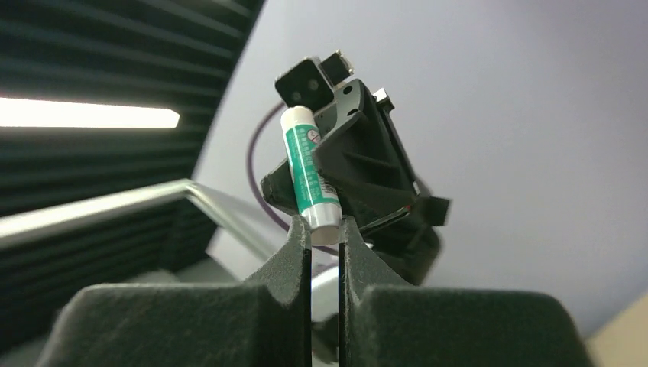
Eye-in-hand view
Question: Looking at this photo, would you say the surface at [146, 243] is nearer to the camera than the surface at [18, 316]? (Y/N)
Answer: N

Question: Judging from the image, how far is the surface at [152, 88] from the surface at [627, 326]? (in cm) Tell me briefly.
Answer: 256 cm

Question: For the log: distance between the surface at [146, 243] and the surface at [16, 128]? (in cm) Tell me briefly.
Answer: roughly 159 cm

